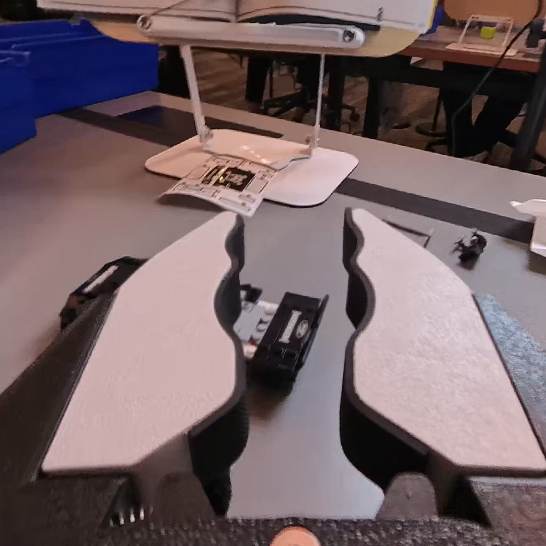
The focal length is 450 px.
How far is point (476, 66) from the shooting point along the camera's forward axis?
58.93 inches

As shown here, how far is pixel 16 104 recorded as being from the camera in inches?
21.73

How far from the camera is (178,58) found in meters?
2.58

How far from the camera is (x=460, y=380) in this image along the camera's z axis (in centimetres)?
7.5

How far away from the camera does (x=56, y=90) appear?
0.67m

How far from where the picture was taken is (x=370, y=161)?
22.15 inches

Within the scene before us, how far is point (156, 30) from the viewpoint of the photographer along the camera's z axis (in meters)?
0.41

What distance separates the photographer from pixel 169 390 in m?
0.07

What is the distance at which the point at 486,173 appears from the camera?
1.758ft
